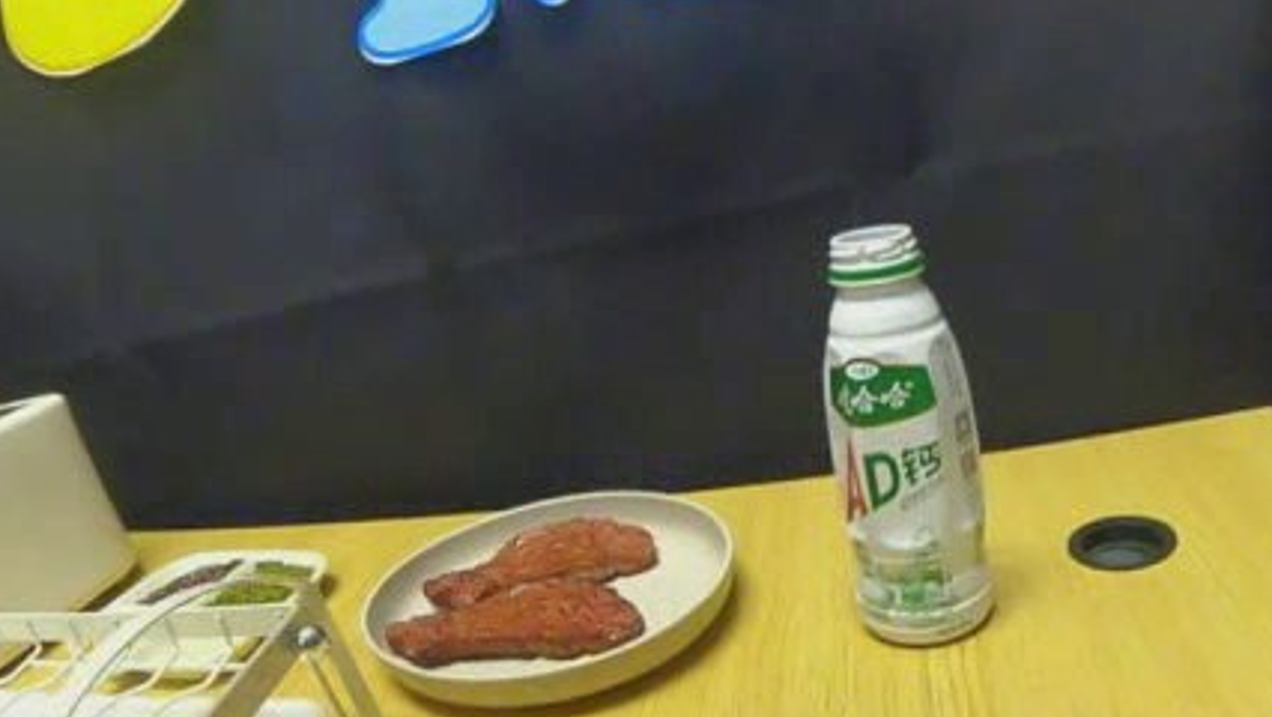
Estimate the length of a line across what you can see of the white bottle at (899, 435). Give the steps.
Actual span ≈ 5.9 cm
Endpoints: (832, 446), (976, 423)
Span in pixels = √((976 - 832)² + (446 - 423)²) = 146 px
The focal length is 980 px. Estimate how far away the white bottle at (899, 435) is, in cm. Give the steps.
Depth = focal length × actual span / span in pixels = 980 × 5.9 / 146 = 39.6 cm
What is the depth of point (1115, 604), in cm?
41.3
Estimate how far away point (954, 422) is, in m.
0.384
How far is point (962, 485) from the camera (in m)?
0.392
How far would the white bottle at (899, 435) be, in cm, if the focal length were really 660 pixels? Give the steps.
Depth = focal length × actual span / span in pixels = 660 × 5.9 / 146 = 26.7 cm
